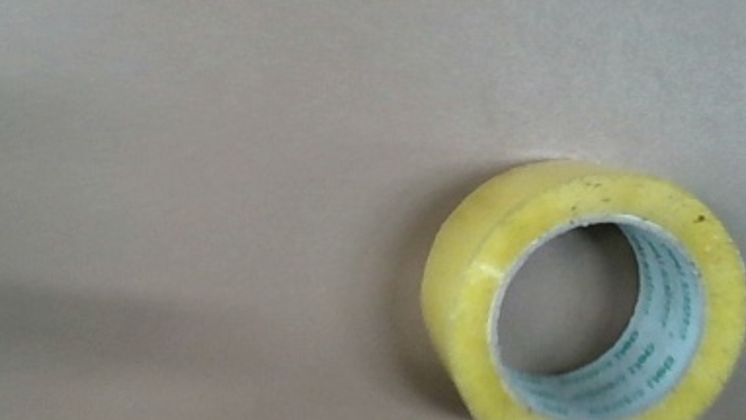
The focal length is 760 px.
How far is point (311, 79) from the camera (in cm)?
29.4
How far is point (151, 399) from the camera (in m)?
0.32
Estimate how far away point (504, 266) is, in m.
0.26
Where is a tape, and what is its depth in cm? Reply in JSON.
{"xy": [612, 409], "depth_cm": 29.0}
